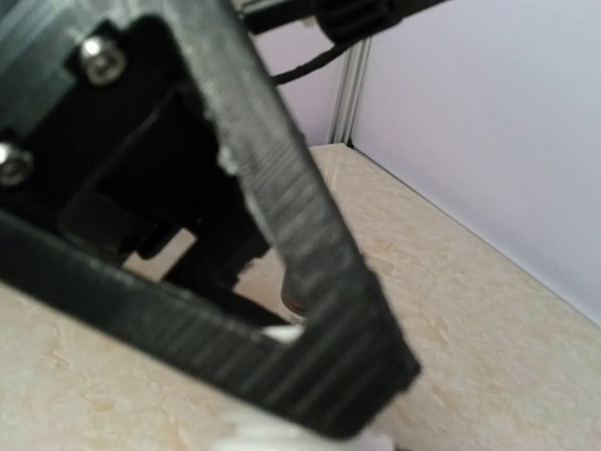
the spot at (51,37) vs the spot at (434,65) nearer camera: the spot at (51,37)
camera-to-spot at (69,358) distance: 40.6 centimetres
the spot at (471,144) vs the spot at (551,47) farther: the spot at (471,144)
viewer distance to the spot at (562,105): 58.3 centimetres
